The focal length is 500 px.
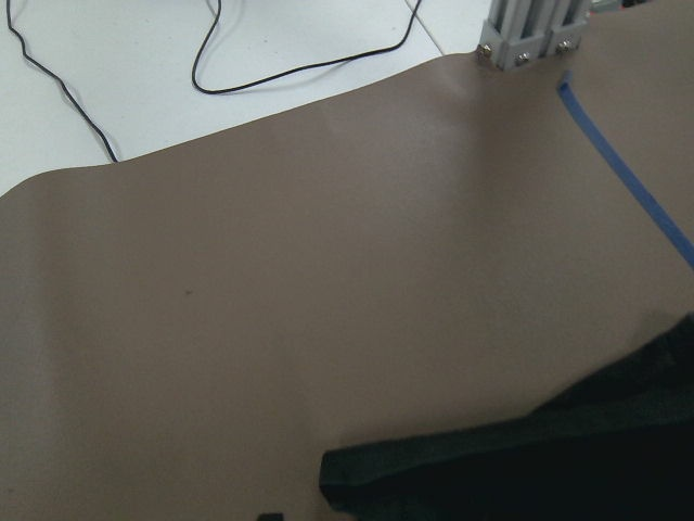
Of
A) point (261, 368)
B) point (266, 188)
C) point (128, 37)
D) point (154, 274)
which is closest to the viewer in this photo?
point (261, 368)

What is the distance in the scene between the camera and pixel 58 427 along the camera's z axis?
26.2 centimetres

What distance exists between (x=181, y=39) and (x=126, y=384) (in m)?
0.44

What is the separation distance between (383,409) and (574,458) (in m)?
0.09

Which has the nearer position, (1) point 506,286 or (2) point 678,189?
(1) point 506,286

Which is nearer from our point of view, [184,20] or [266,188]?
[266,188]

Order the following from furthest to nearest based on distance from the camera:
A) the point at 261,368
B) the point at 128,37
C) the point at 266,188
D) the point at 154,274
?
the point at 128,37, the point at 266,188, the point at 154,274, the point at 261,368

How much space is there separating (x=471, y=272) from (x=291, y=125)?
162 mm

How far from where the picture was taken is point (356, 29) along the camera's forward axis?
56.0cm

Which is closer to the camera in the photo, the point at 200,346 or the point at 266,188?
the point at 200,346

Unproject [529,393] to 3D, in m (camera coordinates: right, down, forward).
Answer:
(0.092, 0.065, 0.254)

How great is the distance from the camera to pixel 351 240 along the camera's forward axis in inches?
11.97

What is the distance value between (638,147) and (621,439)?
0.19 meters

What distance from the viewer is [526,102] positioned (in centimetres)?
34.7

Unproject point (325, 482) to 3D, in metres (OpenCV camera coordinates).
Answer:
(-0.010, 0.102, 0.234)

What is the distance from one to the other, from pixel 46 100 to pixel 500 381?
537mm

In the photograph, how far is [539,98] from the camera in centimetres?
34.8

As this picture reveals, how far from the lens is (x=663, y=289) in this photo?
0.906 ft

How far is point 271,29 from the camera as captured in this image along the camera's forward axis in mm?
567

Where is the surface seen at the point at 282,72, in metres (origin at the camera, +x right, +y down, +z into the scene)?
(-0.069, -0.202, 0.534)

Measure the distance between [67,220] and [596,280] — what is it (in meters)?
0.32

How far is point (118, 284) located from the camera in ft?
0.98

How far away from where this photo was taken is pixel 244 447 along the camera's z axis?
0.25 metres
